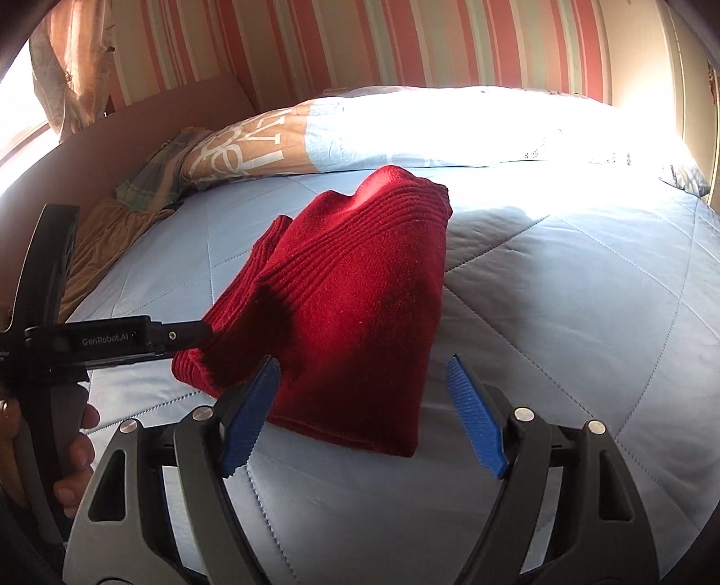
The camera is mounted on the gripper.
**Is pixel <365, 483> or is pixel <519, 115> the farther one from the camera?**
pixel <519, 115>

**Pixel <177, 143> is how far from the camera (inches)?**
36 inches

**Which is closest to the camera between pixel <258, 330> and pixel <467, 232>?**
pixel <258, 330>

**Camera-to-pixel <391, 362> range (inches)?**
7 inches

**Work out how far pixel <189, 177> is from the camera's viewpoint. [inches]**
31 inches

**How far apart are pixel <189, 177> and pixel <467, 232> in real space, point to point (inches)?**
37 inches

